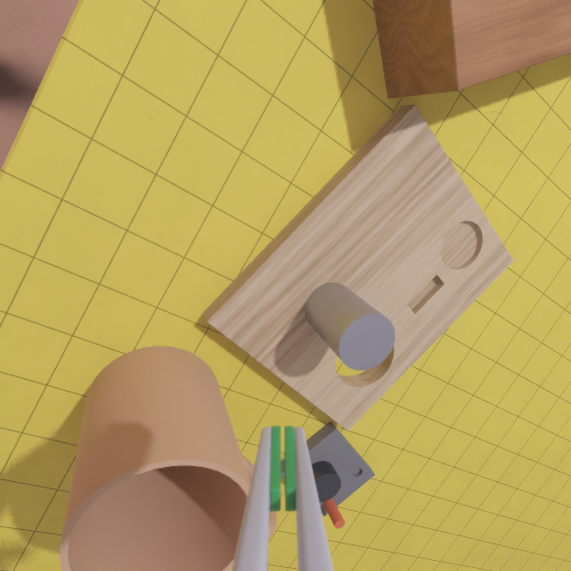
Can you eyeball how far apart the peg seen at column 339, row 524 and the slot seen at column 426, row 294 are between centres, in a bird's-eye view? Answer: Approx. 18 centimetres.
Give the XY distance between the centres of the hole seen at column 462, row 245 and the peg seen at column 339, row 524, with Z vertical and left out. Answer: Approx. 22 centimetres.
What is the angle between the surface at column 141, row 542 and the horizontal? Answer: Approx. 90°.
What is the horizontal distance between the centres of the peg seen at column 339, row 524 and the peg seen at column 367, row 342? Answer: Approx. 17 centimetres.
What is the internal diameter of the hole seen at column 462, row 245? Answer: Approx. 3 centimetres.
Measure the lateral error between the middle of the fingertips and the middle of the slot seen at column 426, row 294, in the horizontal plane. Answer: Approx. 16 centimetres.
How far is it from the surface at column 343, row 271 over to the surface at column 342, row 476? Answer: Approx. 17 centimetres.
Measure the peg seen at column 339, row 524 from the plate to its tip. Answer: Approx. 2 centimetres.
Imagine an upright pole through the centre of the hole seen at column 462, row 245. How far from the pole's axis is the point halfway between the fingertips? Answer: Approx. 18 centimetres.
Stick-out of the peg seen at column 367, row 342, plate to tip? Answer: Approx. 5 centimetres.
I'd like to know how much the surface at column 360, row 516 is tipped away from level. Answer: Approx. 0°.
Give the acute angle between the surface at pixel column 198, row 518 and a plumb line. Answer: Approx. 0°.
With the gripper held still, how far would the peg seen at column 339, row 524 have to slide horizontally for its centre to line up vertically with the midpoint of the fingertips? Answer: Approx. 23 centimetres.
